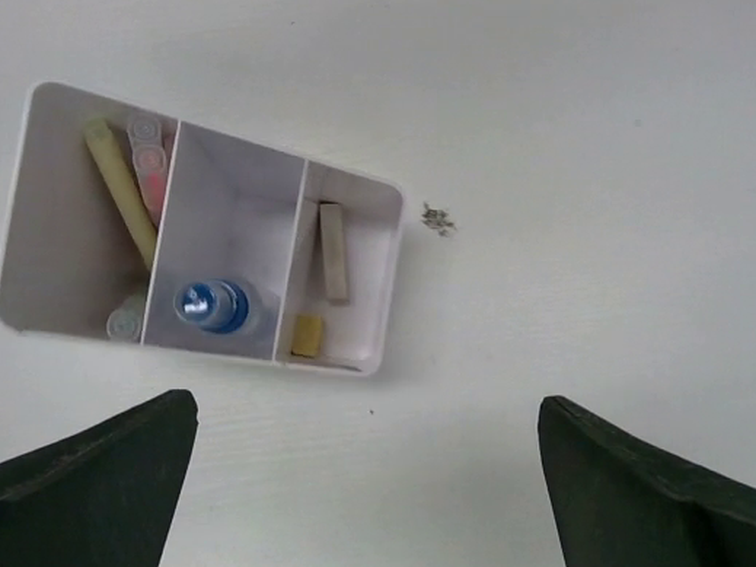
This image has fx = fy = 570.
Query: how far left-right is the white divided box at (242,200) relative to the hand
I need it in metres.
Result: 0.078 metres left
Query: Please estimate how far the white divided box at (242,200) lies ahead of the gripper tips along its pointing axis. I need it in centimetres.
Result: about 19.1 centimetres
